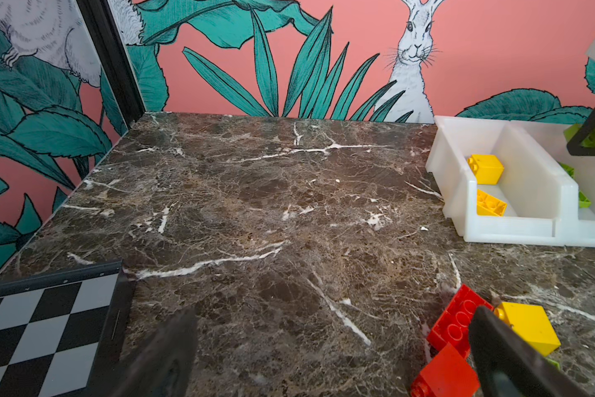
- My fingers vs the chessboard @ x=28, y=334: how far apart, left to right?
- left: 22.5 cm
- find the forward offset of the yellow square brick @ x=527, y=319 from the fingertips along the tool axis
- 10.3 cm
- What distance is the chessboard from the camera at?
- 20.8 cm
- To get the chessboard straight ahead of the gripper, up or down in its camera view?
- down
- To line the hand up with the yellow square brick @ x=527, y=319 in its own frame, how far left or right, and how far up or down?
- right: 17.7 cm and down: 14.3 cm
